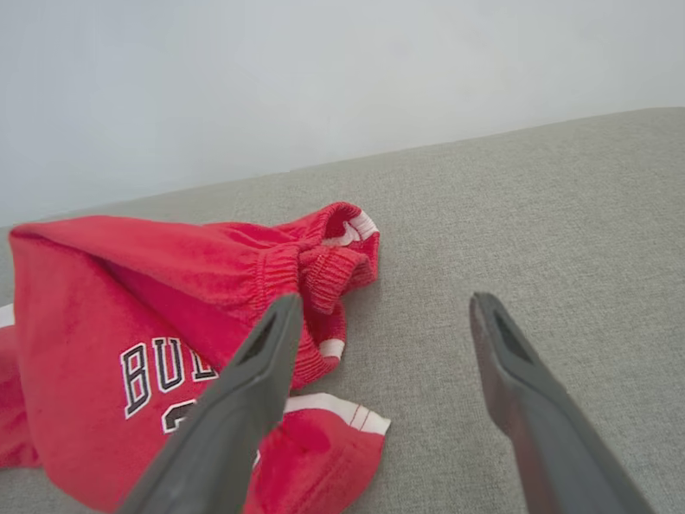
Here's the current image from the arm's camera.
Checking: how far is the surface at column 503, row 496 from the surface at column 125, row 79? 23.2 inches
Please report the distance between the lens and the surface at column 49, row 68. 21.2 inches
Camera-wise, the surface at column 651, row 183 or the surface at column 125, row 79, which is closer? the surface at column 651, row 183
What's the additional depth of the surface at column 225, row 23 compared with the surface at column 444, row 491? 12.7 inches
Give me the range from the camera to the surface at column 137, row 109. 22.2 inches
